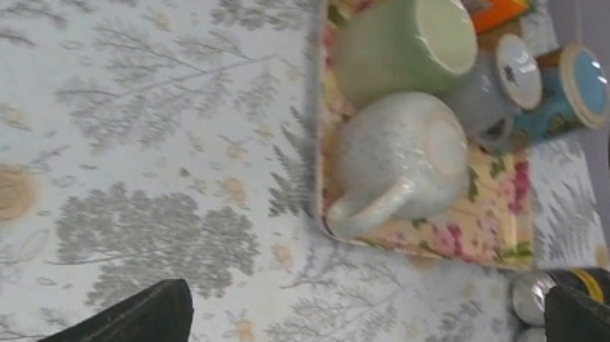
Measured across, the mug near [402, 154] comes to 10 centimetres.
Along the camera's viewing axis, the mug near [402, 154] is 42 centimetres out.
